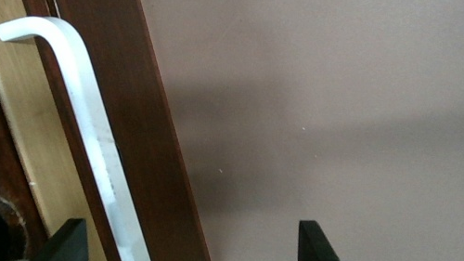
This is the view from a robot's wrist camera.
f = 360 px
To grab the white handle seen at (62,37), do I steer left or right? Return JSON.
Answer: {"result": "left"}
